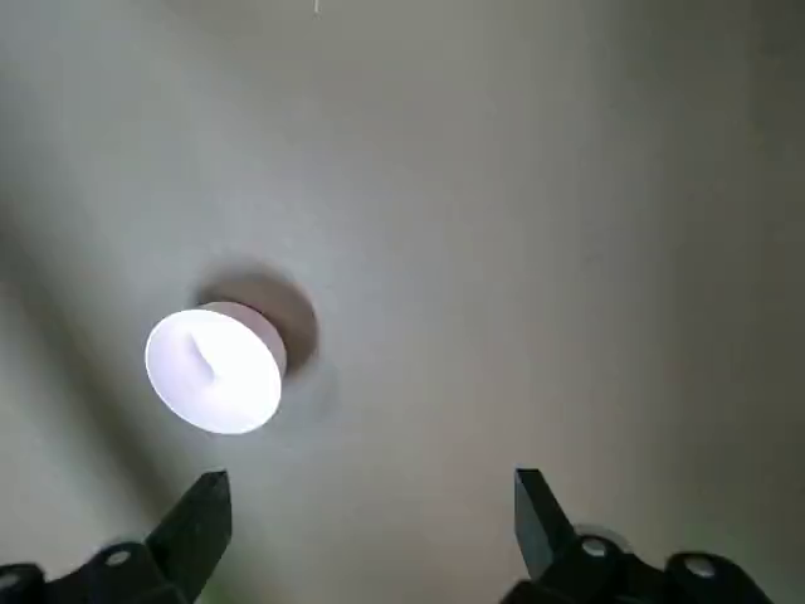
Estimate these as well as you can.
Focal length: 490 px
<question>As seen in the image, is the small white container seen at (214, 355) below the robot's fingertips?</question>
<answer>no</answer>
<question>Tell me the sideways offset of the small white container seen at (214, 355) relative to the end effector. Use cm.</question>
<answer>15.6 to the left</answer>
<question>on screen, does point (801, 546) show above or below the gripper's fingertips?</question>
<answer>below</answer>
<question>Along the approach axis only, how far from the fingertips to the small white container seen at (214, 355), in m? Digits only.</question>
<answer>0.262</answer>
